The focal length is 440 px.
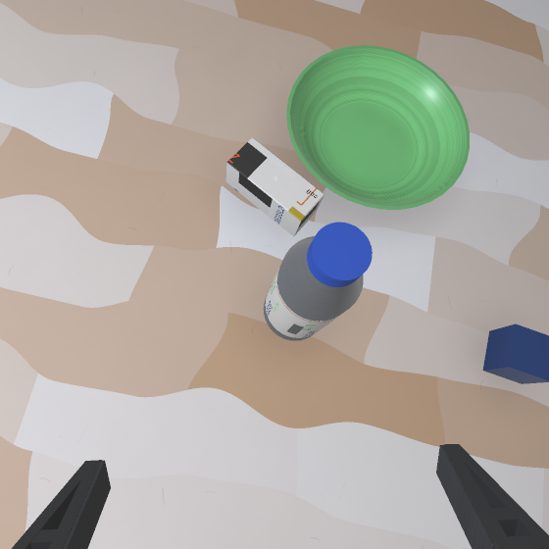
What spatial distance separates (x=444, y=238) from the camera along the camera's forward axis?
1.251ft

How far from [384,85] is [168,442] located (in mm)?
350

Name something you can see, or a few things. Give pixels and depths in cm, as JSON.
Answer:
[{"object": "bottle", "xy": [318, 281], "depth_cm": 22.7}, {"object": "bowl", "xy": [377, 127], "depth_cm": 40.0}, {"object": "block", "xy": [518, 354], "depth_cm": 32.4}, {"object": "box", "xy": [273, 186], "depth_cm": 33.8}]

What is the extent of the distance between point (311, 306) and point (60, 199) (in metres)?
0.229

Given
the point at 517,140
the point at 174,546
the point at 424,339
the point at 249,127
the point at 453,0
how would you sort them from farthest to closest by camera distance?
the point at 453,0 → the point at 517,140 → the point at 249,127 → the point at 424,339 → the point at 174,546

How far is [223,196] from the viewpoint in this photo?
1.202ft

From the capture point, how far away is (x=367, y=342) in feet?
1.137

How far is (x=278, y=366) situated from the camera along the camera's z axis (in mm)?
333

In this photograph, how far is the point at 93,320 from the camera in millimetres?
325

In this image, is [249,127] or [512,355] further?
[249,127]

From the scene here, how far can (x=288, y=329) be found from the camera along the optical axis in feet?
0.999

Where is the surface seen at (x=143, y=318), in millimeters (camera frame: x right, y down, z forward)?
(-97, 32, 330)

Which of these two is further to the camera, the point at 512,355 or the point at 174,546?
the point at 512,355

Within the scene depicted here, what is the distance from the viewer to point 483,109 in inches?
16.79

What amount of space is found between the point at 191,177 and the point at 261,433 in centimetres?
20.9

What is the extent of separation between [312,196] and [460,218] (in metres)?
0.143

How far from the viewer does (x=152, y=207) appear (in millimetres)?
356

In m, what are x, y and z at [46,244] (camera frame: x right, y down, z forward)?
(-0.173, -0.023, 0.337)
